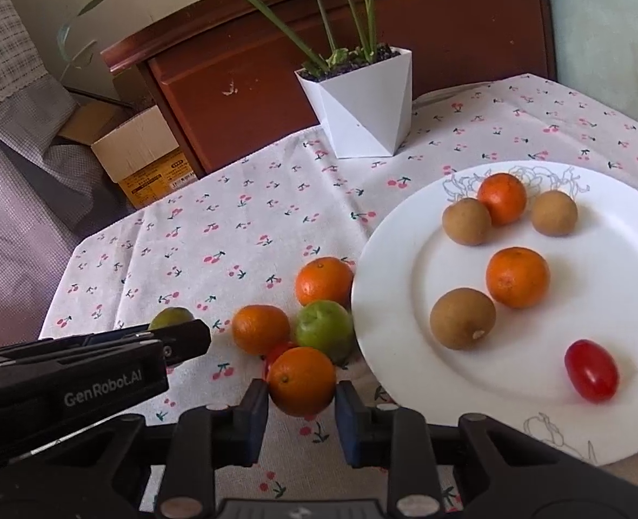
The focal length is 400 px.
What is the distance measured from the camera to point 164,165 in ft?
1.74

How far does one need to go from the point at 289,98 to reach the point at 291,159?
6.3cm

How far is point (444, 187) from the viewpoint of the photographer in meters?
0.25

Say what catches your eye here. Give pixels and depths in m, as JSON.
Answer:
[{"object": "orange mandarin", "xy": [302, 380], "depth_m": 0.131}]

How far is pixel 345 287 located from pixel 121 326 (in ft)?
0.56

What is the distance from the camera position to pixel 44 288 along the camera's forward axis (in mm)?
471

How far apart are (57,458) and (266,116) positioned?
37.6 cm

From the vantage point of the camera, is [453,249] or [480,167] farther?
[480,167]

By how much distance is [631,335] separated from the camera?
14.5 centimetres

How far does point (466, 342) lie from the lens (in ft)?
0.54

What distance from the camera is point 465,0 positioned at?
336mm

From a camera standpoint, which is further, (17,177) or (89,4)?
(17,177)

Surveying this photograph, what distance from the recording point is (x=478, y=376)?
0.16 metres

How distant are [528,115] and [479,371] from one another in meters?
0.27

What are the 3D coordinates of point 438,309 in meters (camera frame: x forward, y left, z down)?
(0.172, -0.053, 0.021)

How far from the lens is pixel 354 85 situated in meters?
0.29

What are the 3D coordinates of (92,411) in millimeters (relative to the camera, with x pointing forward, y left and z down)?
(98, 66, 43)

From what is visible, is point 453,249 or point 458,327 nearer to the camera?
point 458,327
